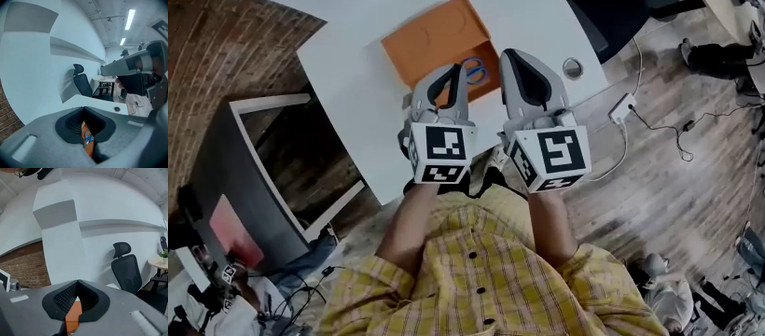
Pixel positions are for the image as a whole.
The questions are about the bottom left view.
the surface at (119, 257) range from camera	68.0 cm.
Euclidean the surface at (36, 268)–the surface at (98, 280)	93.2 cm.
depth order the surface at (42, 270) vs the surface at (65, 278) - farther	The surface at (42, 270).
